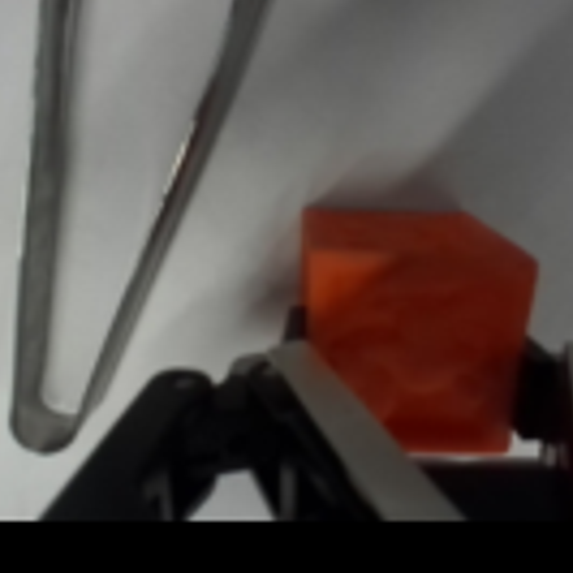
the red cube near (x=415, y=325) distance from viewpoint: 12.5 cm.
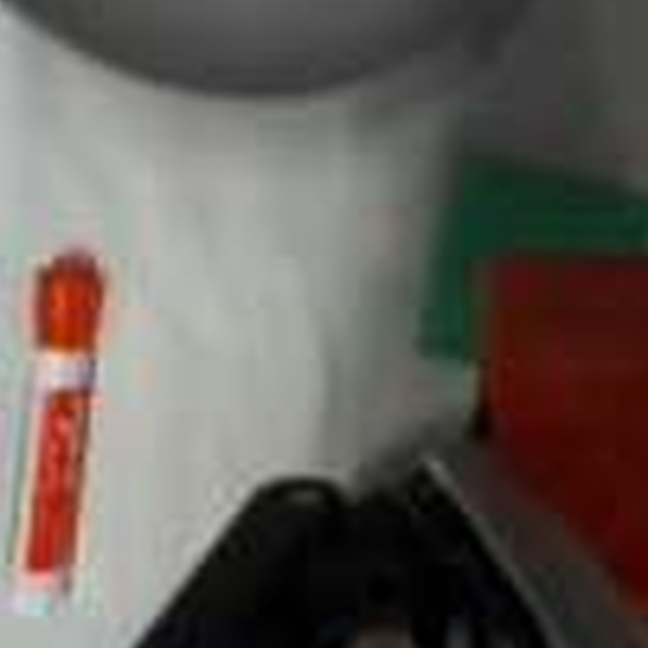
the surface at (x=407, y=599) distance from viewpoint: 10.5 cm.
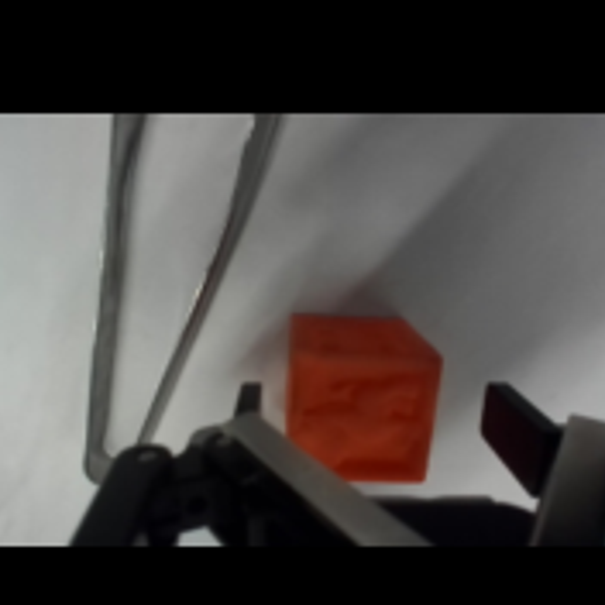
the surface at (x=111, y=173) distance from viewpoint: 18.1 cm.
